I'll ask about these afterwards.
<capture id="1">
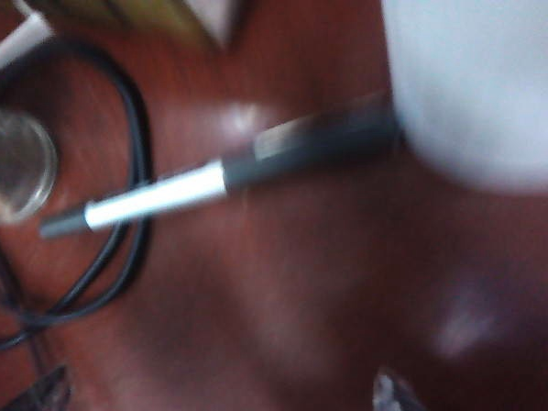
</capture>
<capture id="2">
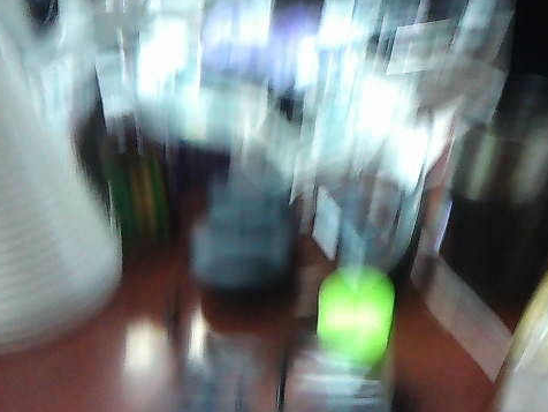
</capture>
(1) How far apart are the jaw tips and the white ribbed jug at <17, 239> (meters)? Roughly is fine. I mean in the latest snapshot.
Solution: 0.44 meters
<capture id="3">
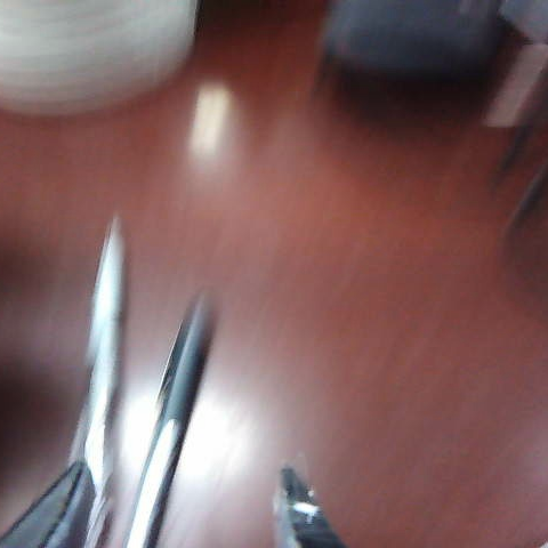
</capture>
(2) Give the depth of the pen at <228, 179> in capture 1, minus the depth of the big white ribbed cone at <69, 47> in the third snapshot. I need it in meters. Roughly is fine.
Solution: -0.17 meters
